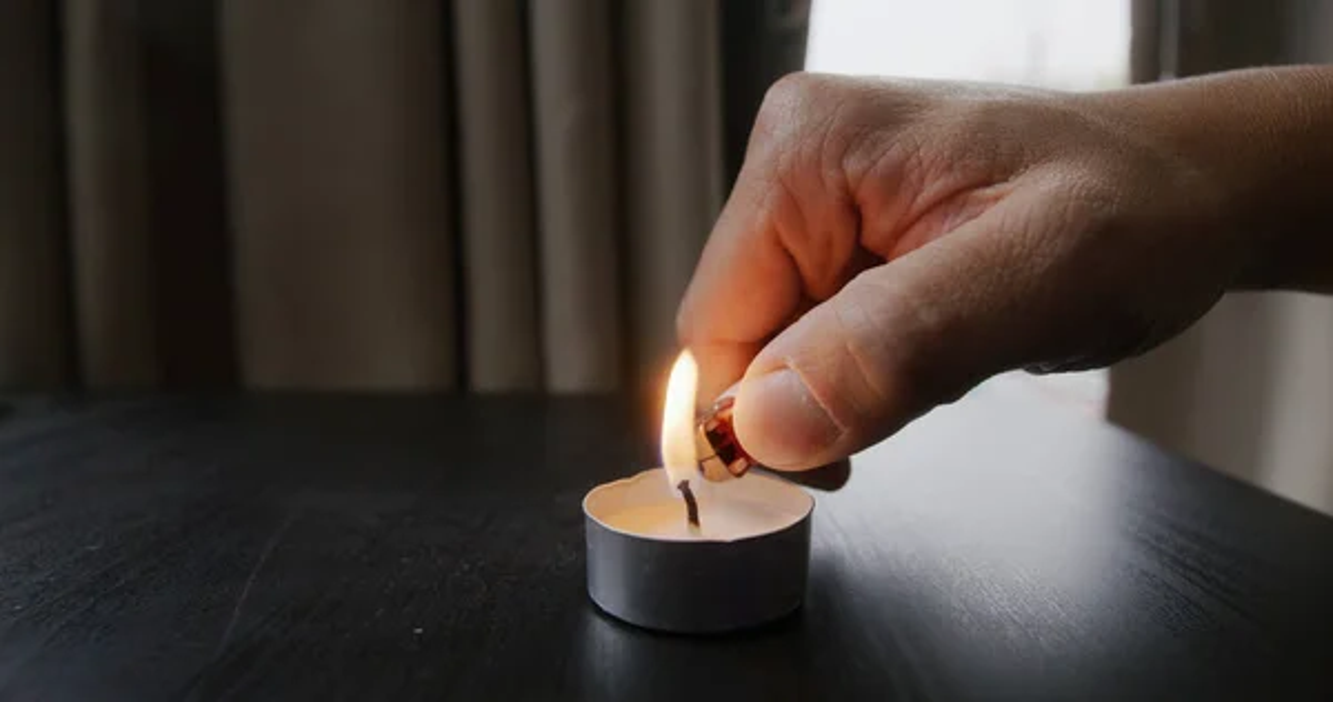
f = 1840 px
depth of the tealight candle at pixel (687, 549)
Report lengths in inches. 11.6 inches
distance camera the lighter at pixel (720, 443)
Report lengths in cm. 32.1 centimetres
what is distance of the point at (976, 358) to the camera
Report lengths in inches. 11.9 inches
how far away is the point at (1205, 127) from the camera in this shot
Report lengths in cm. 32.3 centimetres
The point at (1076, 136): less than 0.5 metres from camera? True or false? True
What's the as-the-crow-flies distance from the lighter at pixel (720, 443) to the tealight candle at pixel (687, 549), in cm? 3.2 centimetres
